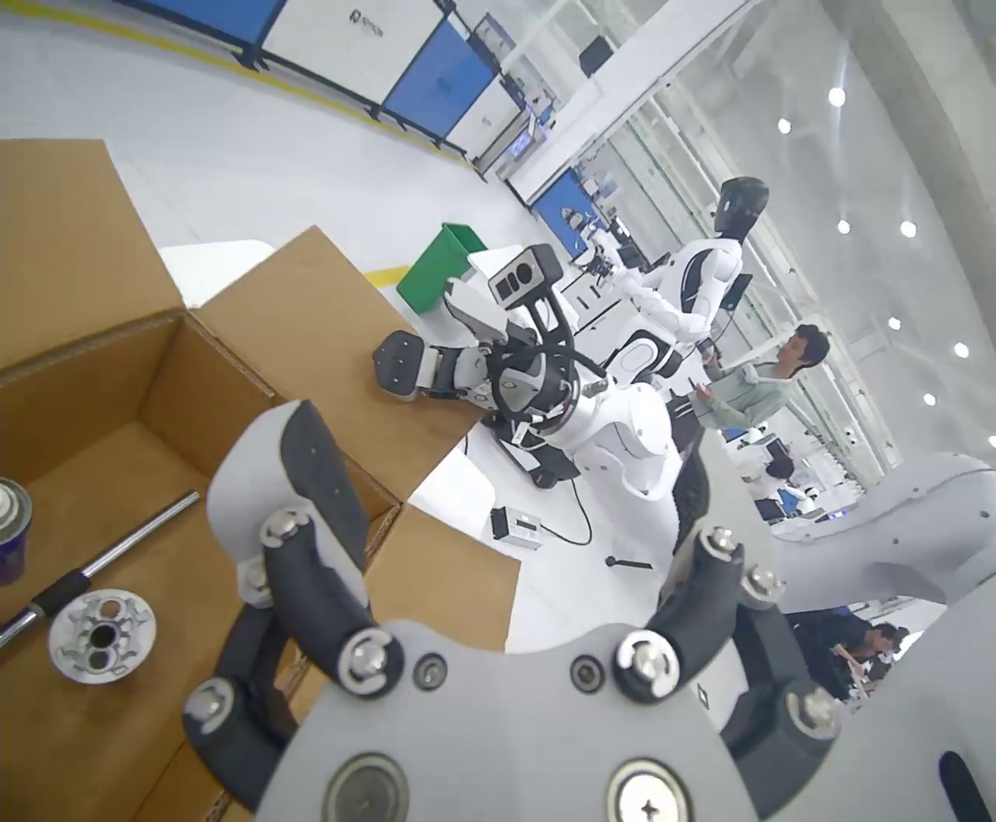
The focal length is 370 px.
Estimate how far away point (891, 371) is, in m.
4.752
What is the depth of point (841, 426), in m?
4.913
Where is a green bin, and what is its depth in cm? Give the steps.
Location: (444, 261)
Edge pixels: (408, 304), (471, 228)
Apparent size = sqrt((471 - 408)^2 + (304 - 228)^2) = 99 px
Actual size ≈ 52.8 cm
Distance = focal length * actual size / apparent size = 370 * 52.8 / 99 = 197.3 cm
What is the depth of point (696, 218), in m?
5.133
